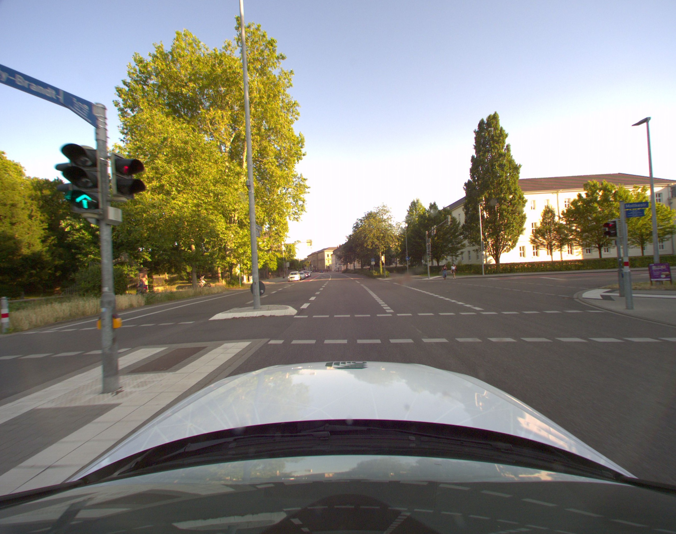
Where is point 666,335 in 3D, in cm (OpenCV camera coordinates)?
(685, 145, 535)

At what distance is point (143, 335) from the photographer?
690 centimetres

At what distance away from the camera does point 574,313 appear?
7775mm

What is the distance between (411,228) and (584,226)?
2398cm

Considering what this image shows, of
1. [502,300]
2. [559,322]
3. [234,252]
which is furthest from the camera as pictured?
[234,252]

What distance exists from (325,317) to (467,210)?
3513 centimetres

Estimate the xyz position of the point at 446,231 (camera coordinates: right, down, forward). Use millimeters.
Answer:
(15415, -5007, 37446)

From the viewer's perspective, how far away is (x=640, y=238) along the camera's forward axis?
108ft

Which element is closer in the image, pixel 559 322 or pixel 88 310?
pixel 559 322

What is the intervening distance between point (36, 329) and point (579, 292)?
78.0ft

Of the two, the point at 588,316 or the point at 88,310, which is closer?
the point at 588,316

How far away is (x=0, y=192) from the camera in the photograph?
22.4m

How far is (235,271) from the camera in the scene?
3091cm

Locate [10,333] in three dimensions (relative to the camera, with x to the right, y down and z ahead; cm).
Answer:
(-1142, 231, 870)

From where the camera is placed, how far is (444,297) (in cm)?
1230

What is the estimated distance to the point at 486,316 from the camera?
25.0 ft

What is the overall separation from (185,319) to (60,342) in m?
3.02

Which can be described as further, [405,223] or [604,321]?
[405,223]

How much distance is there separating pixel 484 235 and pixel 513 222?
4531mm

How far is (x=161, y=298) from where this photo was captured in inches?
639

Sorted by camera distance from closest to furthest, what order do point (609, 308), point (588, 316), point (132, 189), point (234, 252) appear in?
point (132, 189) < point (588, 316) < point (609, 308) < point (234, 252)

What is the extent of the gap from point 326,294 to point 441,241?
26837mm

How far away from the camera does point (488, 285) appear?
17784 mm
